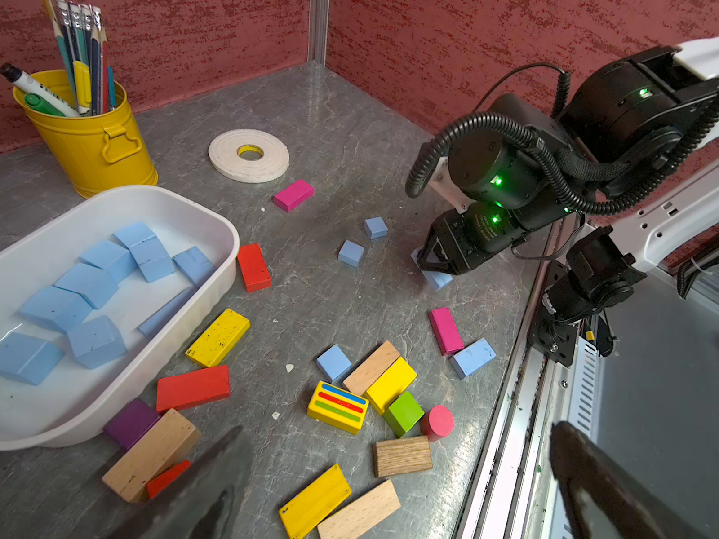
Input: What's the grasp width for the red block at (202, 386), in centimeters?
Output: To grasp the red block at (202, 386), the gripper must open about 3.2cm.
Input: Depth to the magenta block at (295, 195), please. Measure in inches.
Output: The magenta block at (295, 195) is at a depth of 19.0in.
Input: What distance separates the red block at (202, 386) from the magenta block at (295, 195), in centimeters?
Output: The distance from the red block at (202, 386) to the magenta block at (295, 195) is 28.4cm.
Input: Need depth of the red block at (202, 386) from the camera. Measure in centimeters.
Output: In camera coordinates, the red block at (202, 386) has a depth of 30.2cm.
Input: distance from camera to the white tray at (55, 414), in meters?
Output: Seen from the camera, the white tray at (55, 414) lies at a depth of 0.269m.
